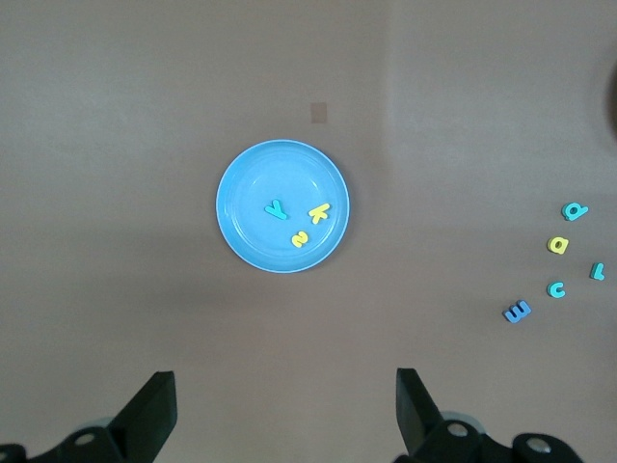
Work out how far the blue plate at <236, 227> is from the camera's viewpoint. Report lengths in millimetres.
572 millimetres
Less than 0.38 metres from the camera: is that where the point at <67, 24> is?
No
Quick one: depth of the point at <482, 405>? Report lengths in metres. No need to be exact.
0.62 metres
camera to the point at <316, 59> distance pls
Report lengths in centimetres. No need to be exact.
54 centimetres
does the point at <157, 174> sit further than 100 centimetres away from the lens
No
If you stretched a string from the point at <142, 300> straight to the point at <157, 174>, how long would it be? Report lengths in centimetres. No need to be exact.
21 centimetres
